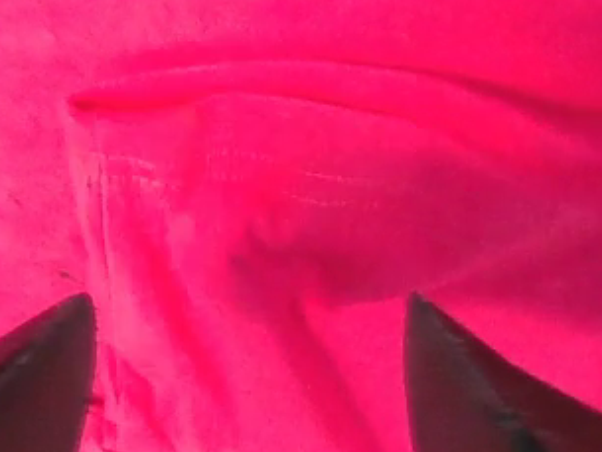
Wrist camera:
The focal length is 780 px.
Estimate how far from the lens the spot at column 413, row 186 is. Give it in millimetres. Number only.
180

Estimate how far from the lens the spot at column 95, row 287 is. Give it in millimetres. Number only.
195

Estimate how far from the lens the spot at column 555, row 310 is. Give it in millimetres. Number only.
188

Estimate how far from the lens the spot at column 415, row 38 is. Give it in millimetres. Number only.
168

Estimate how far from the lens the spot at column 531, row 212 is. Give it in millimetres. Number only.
180

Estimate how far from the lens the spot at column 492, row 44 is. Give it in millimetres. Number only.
168

